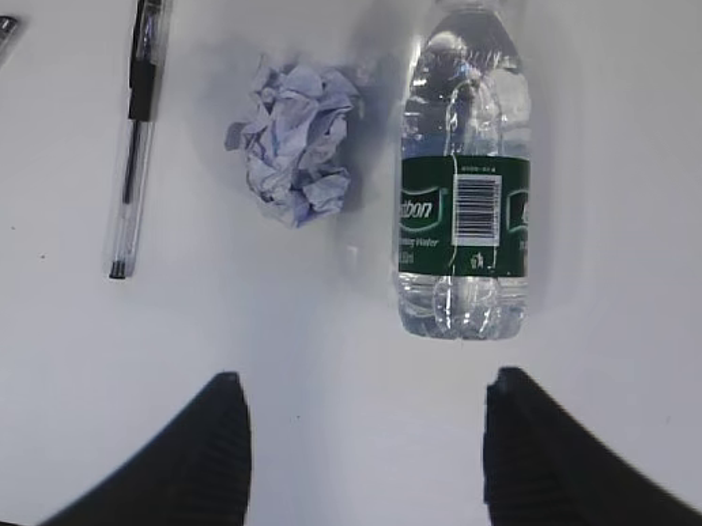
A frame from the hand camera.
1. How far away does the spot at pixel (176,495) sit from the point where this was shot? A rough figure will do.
8 cm
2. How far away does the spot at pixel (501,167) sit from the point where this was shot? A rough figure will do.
29 cm
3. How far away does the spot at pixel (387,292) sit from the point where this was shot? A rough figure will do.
35 cm
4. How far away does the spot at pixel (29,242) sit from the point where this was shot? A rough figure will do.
36 cm
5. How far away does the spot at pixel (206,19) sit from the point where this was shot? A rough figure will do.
35 cm
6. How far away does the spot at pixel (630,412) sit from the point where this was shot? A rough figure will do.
35 cm
